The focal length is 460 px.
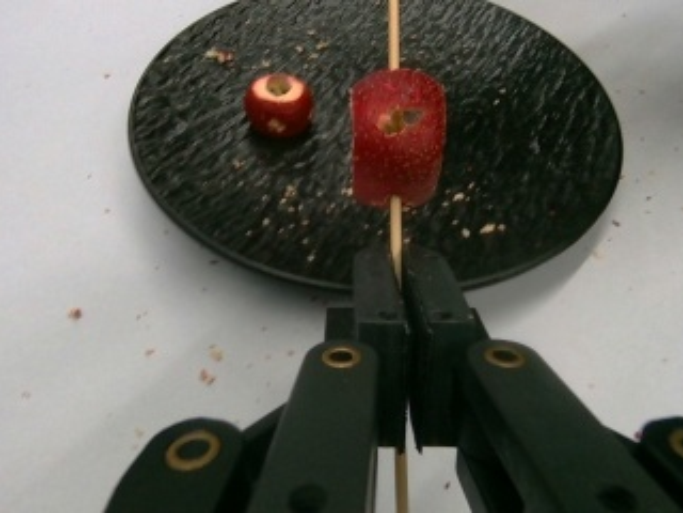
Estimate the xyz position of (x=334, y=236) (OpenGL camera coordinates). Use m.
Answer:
(-0.003, 0.007, -0.166)

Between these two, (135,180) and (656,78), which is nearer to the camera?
(135,180)

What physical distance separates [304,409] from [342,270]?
3.61 inches

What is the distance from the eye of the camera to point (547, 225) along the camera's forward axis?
166 millimetres

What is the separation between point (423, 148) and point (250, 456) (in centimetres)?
5.7

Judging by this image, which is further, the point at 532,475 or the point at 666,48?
the point at 666,48

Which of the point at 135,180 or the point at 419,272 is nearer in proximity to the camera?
the point at 419,272

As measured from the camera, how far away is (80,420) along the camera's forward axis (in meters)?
0.143

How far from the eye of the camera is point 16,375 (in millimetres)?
151

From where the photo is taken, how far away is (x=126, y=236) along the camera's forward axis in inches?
7.23

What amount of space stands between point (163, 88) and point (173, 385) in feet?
0.429

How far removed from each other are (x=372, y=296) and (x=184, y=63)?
0.185 m

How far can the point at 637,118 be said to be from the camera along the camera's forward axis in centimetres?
23.3

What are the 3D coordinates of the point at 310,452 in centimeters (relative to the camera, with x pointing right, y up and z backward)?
(-0.4, -2.3, -5.3)

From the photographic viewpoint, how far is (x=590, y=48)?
271 mm

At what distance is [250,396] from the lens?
5.82 inches

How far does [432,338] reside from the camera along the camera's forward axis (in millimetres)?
74
